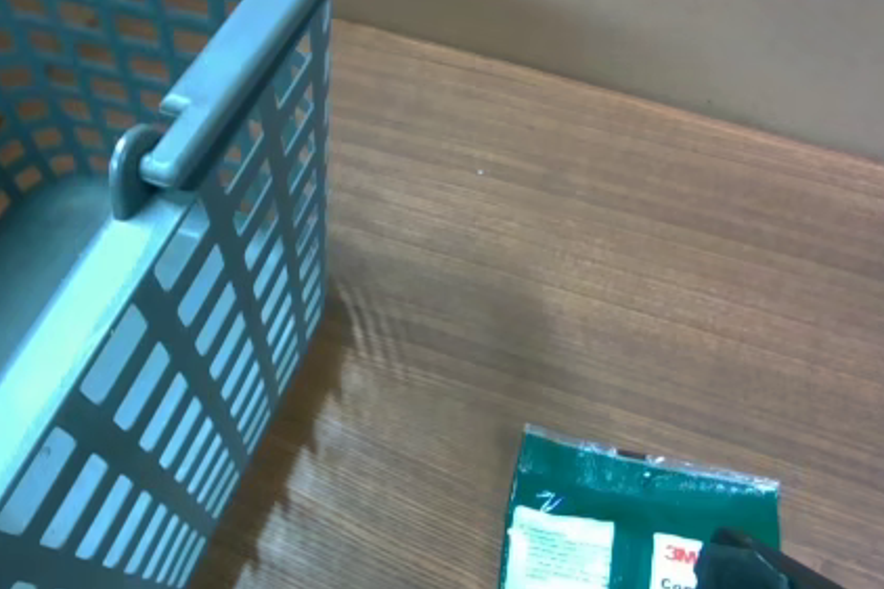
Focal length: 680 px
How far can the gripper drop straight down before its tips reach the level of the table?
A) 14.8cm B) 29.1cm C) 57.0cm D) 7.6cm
B

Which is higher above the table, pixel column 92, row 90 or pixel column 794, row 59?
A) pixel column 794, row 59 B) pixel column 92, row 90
B

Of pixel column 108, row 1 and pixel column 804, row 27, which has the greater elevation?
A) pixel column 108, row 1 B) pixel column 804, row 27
A

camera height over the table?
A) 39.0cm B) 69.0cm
A

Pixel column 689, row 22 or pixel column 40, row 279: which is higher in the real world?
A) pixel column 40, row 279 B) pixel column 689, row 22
B

